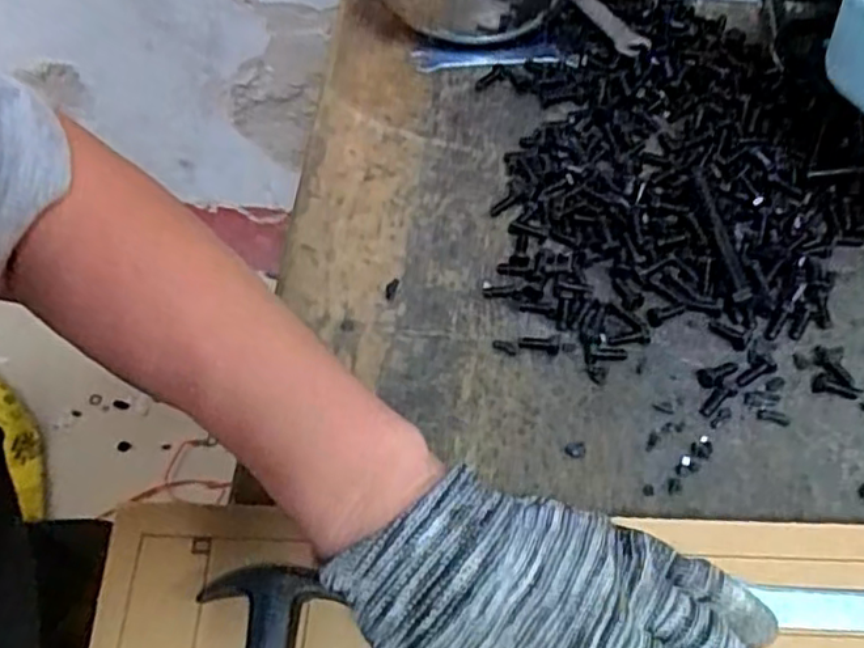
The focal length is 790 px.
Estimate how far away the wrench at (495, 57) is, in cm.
48.1
